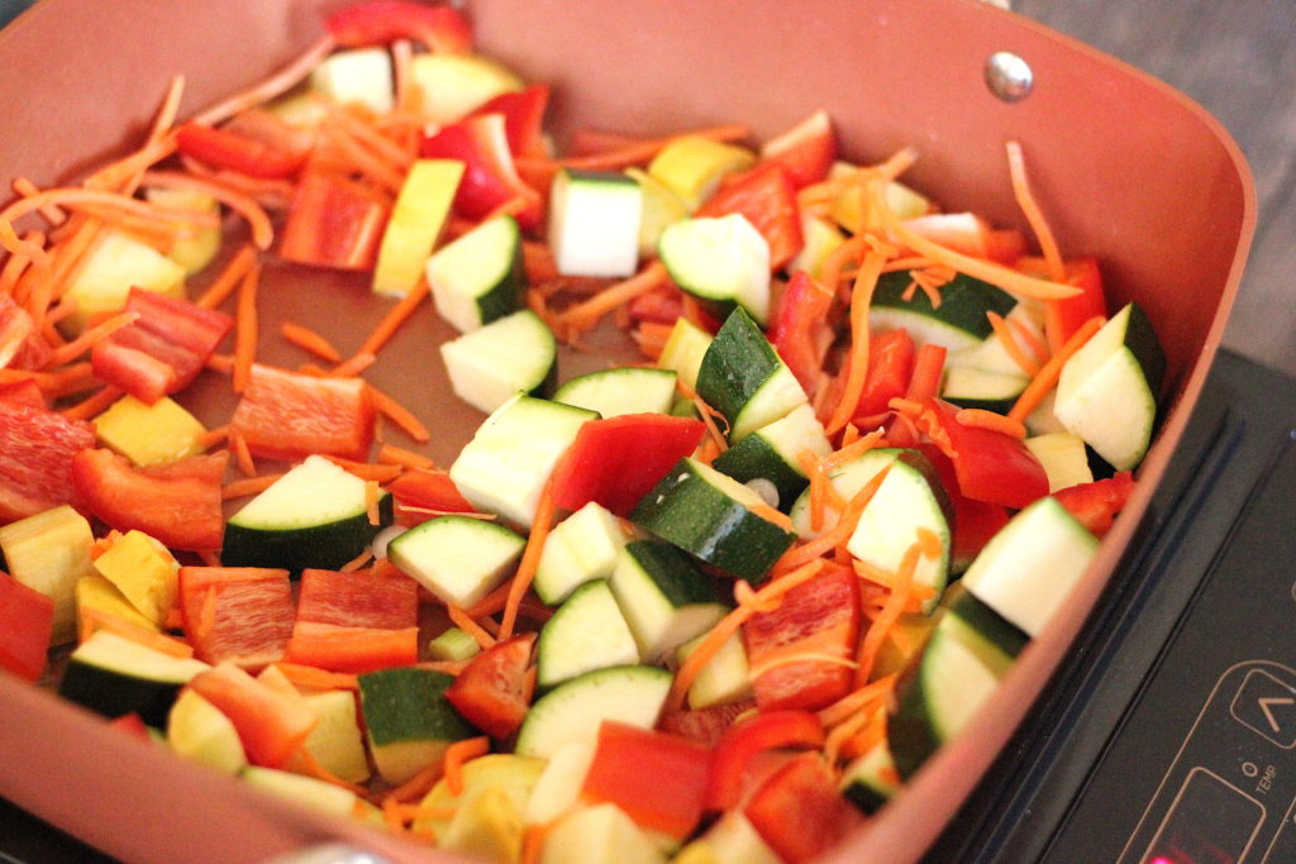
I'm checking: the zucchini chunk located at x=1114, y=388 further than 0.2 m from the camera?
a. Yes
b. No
a.
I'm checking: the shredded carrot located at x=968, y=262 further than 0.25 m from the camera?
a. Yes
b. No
a.
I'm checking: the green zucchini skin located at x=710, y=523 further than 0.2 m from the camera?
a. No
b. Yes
b.
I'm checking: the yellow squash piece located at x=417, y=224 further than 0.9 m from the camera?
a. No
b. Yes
a.
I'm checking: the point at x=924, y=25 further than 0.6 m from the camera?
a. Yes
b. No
b.
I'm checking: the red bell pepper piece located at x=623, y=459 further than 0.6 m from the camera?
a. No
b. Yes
a.
